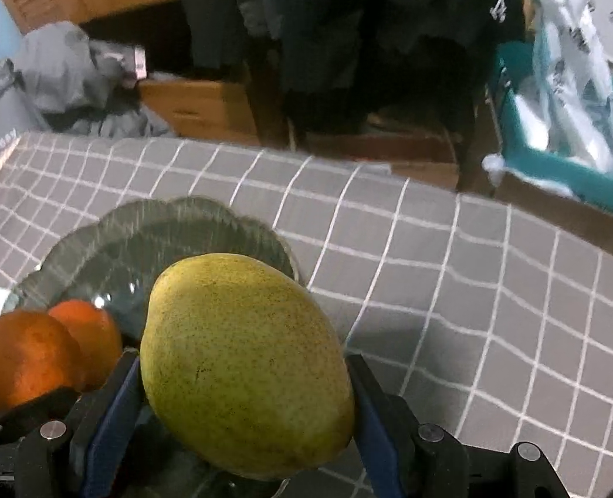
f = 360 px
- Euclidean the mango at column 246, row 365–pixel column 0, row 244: 397 millimeters
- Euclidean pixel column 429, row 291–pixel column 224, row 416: 157 millimeters
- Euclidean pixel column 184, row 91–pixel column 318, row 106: 305 millimeters
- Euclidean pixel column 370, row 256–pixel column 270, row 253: 70 millimeters
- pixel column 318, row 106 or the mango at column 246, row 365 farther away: pixel column 318, row 106
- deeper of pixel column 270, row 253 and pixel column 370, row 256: pixel column 370, row 256
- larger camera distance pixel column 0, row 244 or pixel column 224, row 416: pixel column 0, row 244
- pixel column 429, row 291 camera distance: 203 millimeters
